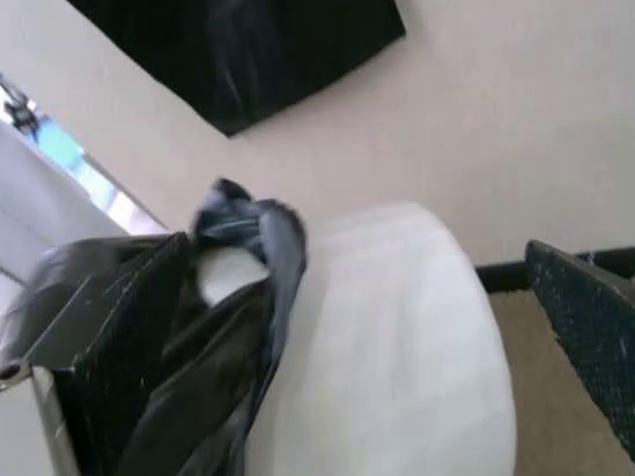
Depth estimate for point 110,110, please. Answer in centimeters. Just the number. 64.7
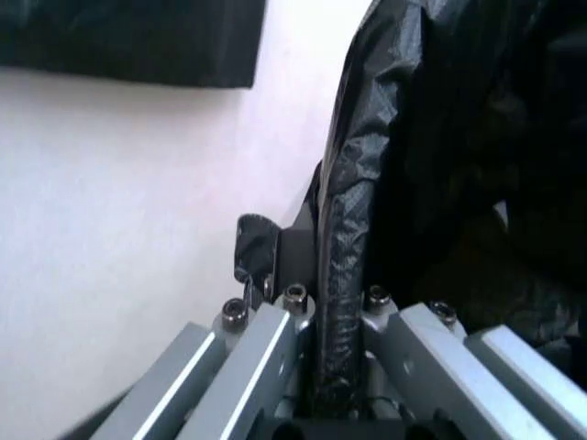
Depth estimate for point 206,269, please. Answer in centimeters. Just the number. 48.7
